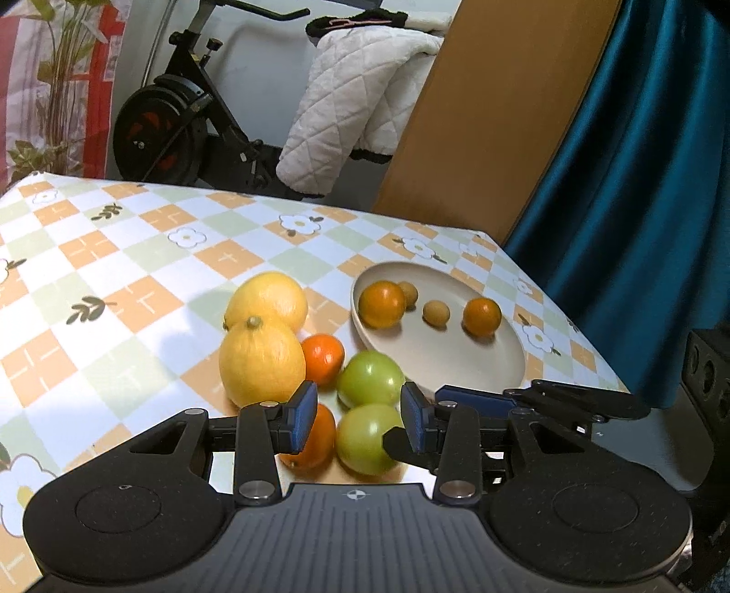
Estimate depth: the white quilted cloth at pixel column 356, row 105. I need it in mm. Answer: 713
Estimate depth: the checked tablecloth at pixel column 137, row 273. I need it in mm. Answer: 271
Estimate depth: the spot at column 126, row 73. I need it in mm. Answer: 917
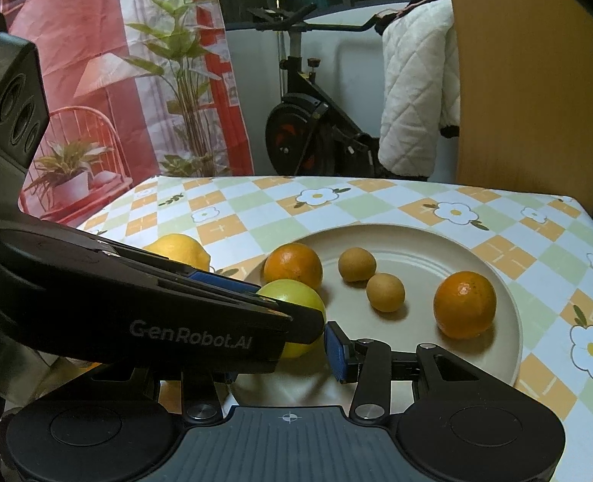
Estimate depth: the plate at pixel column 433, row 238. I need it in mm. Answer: 222
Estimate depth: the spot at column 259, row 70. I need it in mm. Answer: 1387
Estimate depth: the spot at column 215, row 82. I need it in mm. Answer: 962
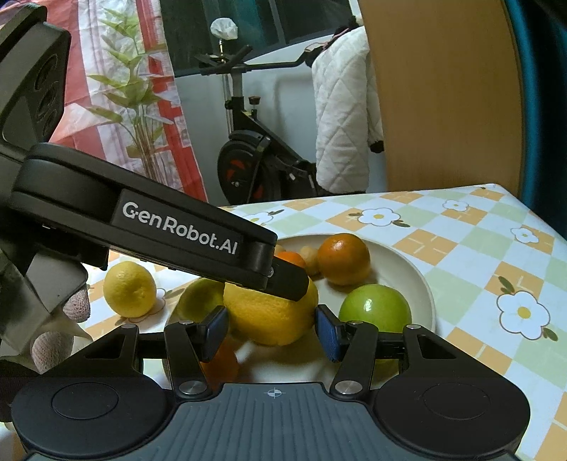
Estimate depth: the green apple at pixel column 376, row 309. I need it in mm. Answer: 136
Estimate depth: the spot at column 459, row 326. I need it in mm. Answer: 154
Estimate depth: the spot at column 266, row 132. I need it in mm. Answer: 1129
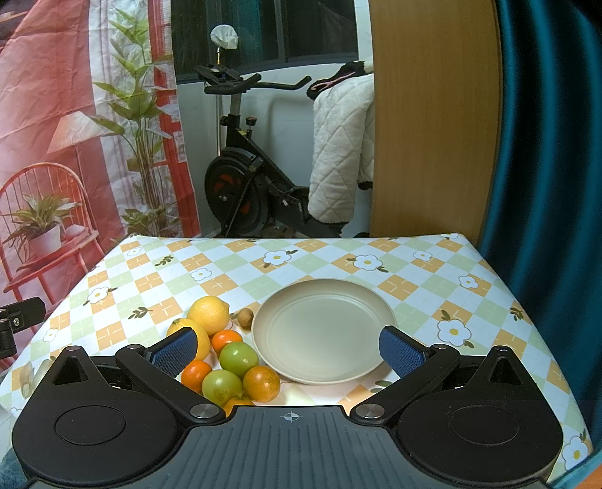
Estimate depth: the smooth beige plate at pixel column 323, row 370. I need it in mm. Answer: 336
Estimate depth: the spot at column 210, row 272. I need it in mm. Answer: 546
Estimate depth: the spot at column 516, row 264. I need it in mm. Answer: 471
